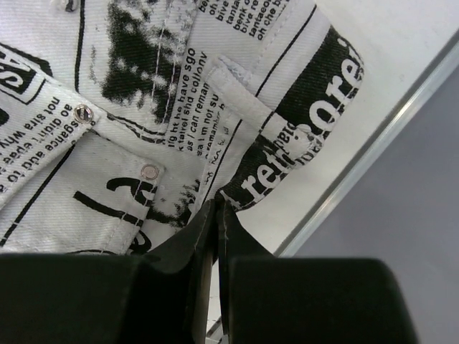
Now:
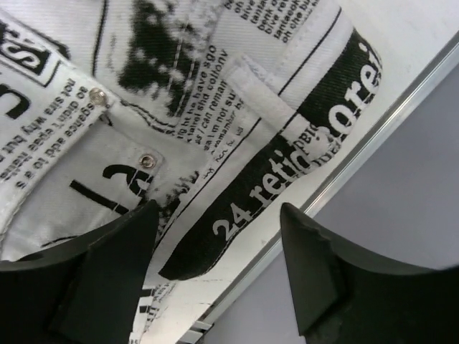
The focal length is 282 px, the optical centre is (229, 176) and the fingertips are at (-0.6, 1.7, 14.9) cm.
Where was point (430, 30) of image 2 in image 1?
[422, 38]
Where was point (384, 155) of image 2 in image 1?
[392, 155]
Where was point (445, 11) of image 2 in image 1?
[434, 21]
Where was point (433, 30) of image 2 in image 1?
[424, 38]
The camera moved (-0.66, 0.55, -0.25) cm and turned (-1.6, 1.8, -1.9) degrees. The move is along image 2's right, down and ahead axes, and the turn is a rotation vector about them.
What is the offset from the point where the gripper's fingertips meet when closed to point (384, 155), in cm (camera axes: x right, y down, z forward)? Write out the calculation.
Same point in image 1: (392, 155)
Lens distortion: small
Without the rotation = (392, 155) rotated by (1.6, -1.8, 1.9) degrees = (381, 153)
Shift in x = 381 - 384 = -3 px, too small to triangulate
Depth ≈ 18.5 cm
Right of the camera = (x - centre x) · depth / focal length = (384 - 229) · 18.5 / 282 = 10.2 cm
Down from the camera = (y - centre y) · depth / focal length = (155 - 176) · 18.5 / 282 = -1.4 cm
From the fingertips = (right, down, depth) - fingertips = (10.2, -1.4, 18.5) - (-0.6, 1.7, 14.9) = (10.8, -3.1, 3.6) cm
Between the fingers? no
